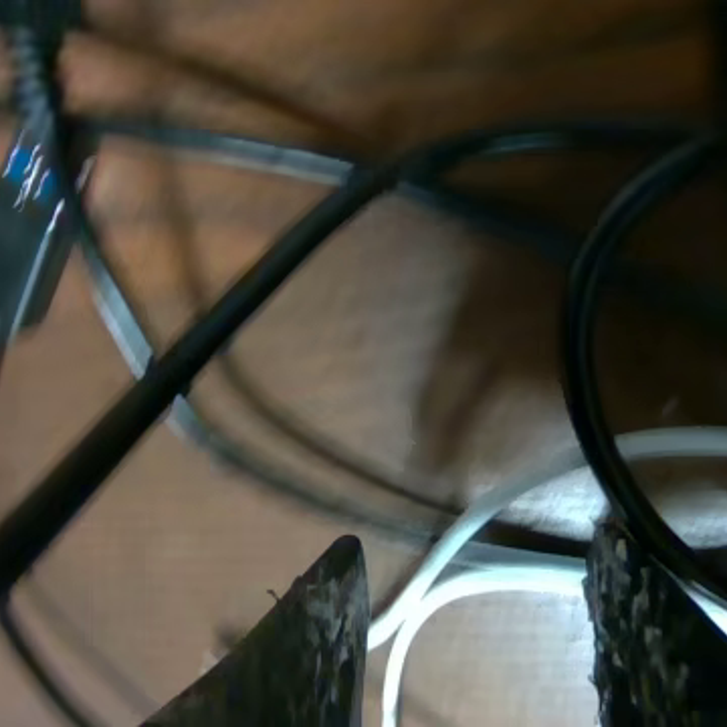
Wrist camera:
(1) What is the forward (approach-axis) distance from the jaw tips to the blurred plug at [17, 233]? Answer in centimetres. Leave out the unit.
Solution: 4.3
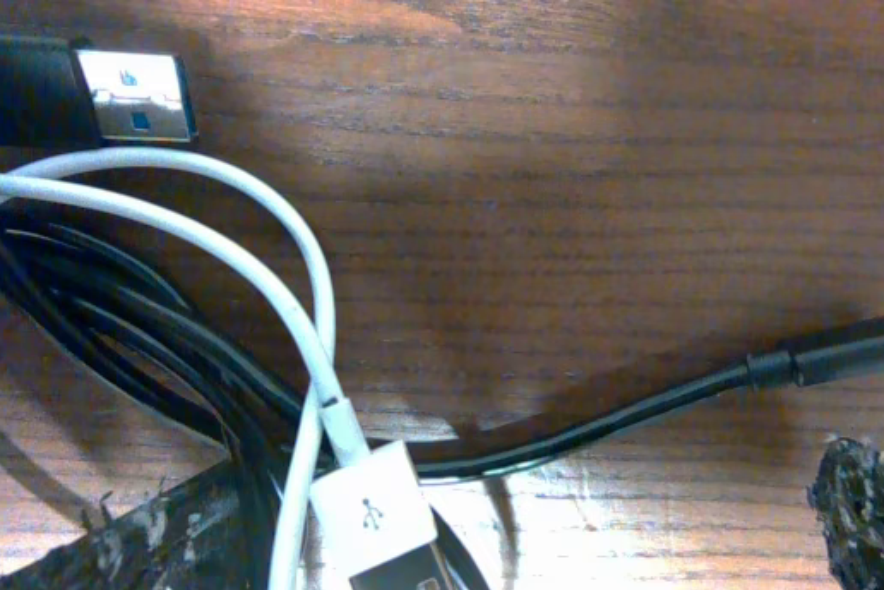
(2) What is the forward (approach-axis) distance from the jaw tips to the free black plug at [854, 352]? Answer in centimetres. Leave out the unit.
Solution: 0.9
